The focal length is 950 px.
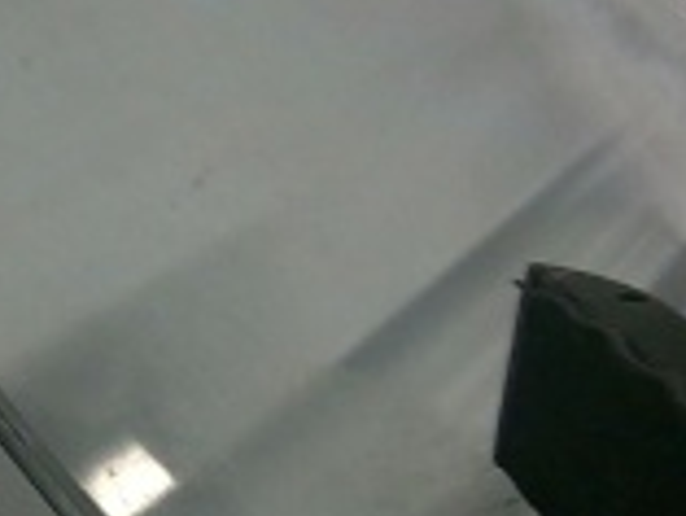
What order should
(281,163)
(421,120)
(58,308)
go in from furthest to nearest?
1. (421,120)
2. (281,163)
3. (58,308)

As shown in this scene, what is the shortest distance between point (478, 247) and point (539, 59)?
0.060 metres

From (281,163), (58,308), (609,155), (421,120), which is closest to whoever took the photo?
(58,308)

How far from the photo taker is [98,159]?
0.438 feet

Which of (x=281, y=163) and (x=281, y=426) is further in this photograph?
(x=281, y=163)

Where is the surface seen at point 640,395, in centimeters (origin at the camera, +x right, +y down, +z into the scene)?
(2.3, 1.1, 8.2)

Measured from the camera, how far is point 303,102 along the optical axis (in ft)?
0.550

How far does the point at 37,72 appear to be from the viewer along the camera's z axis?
132 mm

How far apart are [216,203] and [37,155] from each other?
0.098 ft

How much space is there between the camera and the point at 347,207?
16.5cm

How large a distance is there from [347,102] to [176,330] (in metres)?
0.062

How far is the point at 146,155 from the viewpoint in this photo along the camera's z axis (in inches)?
5.52

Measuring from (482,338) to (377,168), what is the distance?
0.035 metres

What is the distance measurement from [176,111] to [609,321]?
81 millimetres

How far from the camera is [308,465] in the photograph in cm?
13.4

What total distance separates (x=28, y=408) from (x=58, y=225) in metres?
0.032

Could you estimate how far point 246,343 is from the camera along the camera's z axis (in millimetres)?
139

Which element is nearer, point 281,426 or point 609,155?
point 281,426

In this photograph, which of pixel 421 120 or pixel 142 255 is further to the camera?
pixel 421 120

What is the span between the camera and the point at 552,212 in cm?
20.4

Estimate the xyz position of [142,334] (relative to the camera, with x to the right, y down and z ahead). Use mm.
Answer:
(-28, 10, 128)

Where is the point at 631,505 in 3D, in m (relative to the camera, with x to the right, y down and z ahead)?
(0.022, 0.020, 0.082)

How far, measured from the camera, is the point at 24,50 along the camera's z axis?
132 mm
